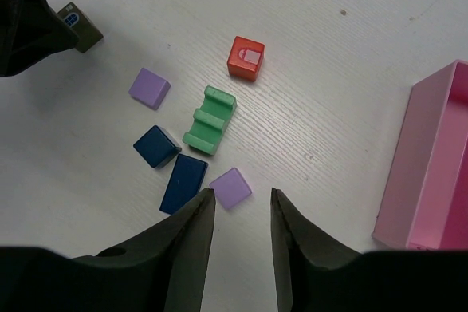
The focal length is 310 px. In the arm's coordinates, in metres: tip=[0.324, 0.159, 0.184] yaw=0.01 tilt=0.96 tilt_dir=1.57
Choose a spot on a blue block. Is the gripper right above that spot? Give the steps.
Blue block: pixel (156, 147)
Where the gripper would land: (247, 191)
Gap right in the picture ≈ -0.085 m
Gap up in the picture ≈ 0.041 m
Picture right, in the arm's axes = (cos(yaw), sin(yaw)) = (cos(0.01), sin(0.01)) = (1.000, 0.010)
Picture up, in the arm's axes = (-sin(yaw), cos(yaw)) = (-0.010, 1.000)
Move = gap right * picture right + gap up * picture up = -0.085 * (1.000, 0.010) + 0.041 * (-0.010, 1.000) = (-0.085, 0.040) m
Goal = tip + move = (0.324, 0.159) + (-0.085, 0.040) = (0.239, 0.199) m
Length of the move = sqrt((-0.085)^2 + 0.040^2) = 0.094 m
Lined up (within 0.02 m)? 0.094 >= 0.02, so no
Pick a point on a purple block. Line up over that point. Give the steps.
Purple block: pixel (231, 188)
Where the gripper would land: (247, 191)
Gap right in the picture ≈ -0.014 m
Gap up in the picture ≈ 0.003 m
Picture right, in the arm's axes = (cos(yaw), sin(yaw)) = (cos(0.01), sin(0.01)) = (1.000, 0.010)
Picture up, in the arm's axes = (-sin(yaw), cos(yaw)) = (-0.010, 1.000)
Move = gap right * picture right + gap up * picture up = -0.014 * (1.000, 0.010) + 0.003 * (-0.010, 1.000) = (-0.014, 0.003) m
Goal = tip + move = (0.324, 0.159) + (-0.014, 0.003) = (0.310, 0.162) m
Length of the move = sqrt((-0.014)^2 + 0.003^2) = 0.014 m
Lined up to begin with (within 0.02 m)? 0.014 < 0.02, so yes
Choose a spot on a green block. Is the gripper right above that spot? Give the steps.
Green block: pixel (211, 117)
Where the gripper would land: (247, 191)
Gap right in the picture ≈ -0.033 m
Gap up in the picture ≈ 0.069 m
Picture right, in the arm's axes = (cos(yaw), sin(yaw)) = (cos(0.01), sin(0.01)) = (1.000, 0.010)
Picture up, in the arm's axes = (-sin(yaw), cos(yaw)) = (-0.010, 1.000)
Move = gap right * picture right + gap up * picture up = -0.033 * (1.000, 0.010) + 0.069 * (-0.010, 1.000) = (-0.034, 0.069) m
Goal = tip + move = (0.324, 0.159) + (-0.034, 0.069) = (0.290, 0.228) m
Length of the move = sqrt((-0.034)^2 + 0.069^2) = 0.077 m
Lined up (within 0.02 m)? 0.077 >= 0.02, so no
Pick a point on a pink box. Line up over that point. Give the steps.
Pink box: pixel (447, 196)
Where the gripper would land: (247, 191)
Gap right in the picture ≈ 0.209 m
Gap up in the picture ≈ -0.005 m
Picture right, in the arm's axes = (cos(yaw), sin(yaw)) = (cos(0.01), sin(0.01)) = (1.000, 0.010)
Picture up, in the arm's axes = (-sin(yaw), cos(yaw)) = (-0.010, 1.000)
Move = gap right * picture right + gap up * picture up = 0.209 * (1.000, 0.010) + (-0.005) * (-0.010, 1.000) = (0.209, -0.003) m
Goal = tip + move = (0.324, 0.159) + (0.209, -0.003) = (0.533, 0.156) m
Length of the move = sqrt(0.209^2 + (-0.003)^2) = 0.209 m
Lined up to begin with (within 0.02 m)? 0.209 >= 0.02, so no
